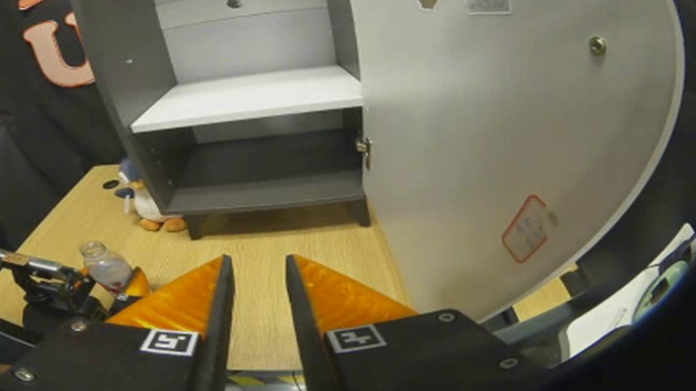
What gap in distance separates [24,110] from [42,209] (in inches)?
19.51

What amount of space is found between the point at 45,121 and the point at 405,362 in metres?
1.231

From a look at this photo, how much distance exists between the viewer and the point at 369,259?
1.905 ft

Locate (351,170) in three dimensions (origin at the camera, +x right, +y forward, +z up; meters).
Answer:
(0.008, 0.693, 0.061)

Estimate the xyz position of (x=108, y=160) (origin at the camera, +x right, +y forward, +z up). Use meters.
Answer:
(-0.844, 0.898, 0.113)

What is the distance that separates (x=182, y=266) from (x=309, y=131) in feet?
1.733

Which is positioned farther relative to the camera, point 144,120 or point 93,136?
point 93,136

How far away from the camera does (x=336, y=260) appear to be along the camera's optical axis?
583 mm

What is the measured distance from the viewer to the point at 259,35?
67.5 cm

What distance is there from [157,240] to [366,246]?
1.455ft

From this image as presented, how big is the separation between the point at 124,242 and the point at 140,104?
36.8cm

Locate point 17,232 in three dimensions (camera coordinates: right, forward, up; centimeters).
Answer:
(-135.2, 81.4, -28.8)

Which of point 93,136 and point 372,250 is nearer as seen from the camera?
point 372,250

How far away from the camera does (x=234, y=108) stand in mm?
496

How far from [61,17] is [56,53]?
145mm

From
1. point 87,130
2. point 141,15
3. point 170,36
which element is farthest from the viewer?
point 87,130

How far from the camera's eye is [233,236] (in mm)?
636

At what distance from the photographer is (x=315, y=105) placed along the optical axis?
19.85 inches

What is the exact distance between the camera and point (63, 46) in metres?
0.597

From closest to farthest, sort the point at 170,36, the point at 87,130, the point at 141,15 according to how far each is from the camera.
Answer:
the point at 141,15, the point at 170,36, the point at 87,130

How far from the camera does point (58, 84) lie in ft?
2.151

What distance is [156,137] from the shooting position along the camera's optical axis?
53.4 cm

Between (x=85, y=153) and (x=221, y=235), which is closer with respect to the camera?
(x=221, y=235)
